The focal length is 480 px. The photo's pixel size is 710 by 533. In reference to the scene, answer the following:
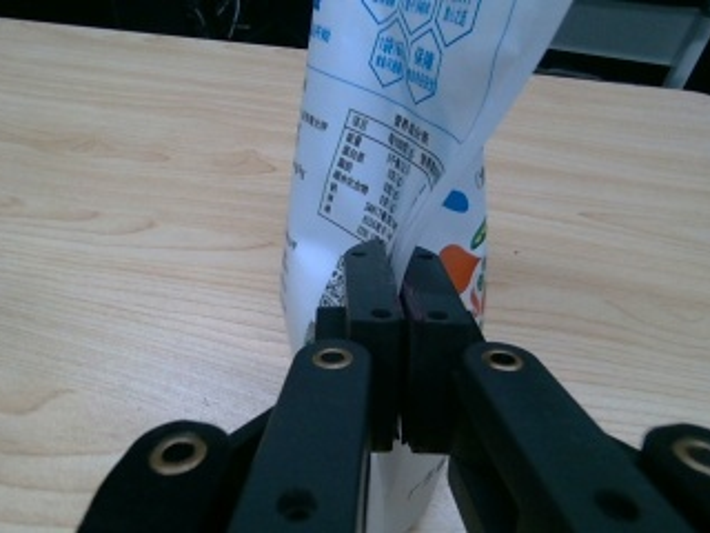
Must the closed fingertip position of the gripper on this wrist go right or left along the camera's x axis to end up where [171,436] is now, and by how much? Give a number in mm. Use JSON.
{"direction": "left", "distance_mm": 30}

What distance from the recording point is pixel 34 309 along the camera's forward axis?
20.9 cm

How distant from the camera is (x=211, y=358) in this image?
7.62 inches

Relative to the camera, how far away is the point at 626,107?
34.6cm

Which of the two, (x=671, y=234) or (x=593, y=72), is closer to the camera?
(x=671, y=234)

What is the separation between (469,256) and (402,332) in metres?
0.06

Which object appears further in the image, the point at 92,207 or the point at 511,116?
the point at 511,116

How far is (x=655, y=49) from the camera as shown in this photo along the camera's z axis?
132.6cm

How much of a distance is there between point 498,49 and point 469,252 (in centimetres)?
5.6

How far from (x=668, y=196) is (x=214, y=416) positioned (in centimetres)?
26.7

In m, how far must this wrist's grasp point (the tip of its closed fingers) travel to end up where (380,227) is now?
0.02

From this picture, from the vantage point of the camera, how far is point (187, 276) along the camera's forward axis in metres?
0.23

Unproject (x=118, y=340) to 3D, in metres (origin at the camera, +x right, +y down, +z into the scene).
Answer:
(-0.098, 0.031, 0.198)

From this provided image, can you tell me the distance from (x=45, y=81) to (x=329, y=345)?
15.64 inches

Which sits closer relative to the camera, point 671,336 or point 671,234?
point 671,336

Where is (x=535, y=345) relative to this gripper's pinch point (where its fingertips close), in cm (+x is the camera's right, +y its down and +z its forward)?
(6.8, 2.6, 8.9)

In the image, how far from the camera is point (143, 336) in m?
0.20

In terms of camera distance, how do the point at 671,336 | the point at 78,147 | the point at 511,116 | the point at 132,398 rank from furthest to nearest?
the point at 511,116 > the point at 78,147 > the point at 671,336 > the point at 132,398

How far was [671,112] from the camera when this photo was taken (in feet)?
1.13

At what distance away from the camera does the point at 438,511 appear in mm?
152

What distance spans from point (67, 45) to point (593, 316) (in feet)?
1.49

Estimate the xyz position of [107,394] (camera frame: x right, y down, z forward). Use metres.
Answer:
(-0.094, 0.048, 0.181)

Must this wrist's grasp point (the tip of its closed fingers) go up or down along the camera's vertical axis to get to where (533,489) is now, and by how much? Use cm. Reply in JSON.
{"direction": "down", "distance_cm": 1.8}

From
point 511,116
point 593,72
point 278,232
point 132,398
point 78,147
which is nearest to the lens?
point 132,398

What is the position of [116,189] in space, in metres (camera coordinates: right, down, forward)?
(-0.135, -0.043, 0.269)

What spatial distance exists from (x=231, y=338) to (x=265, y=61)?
27.3 centimetres

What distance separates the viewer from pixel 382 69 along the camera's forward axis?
0.10 meters
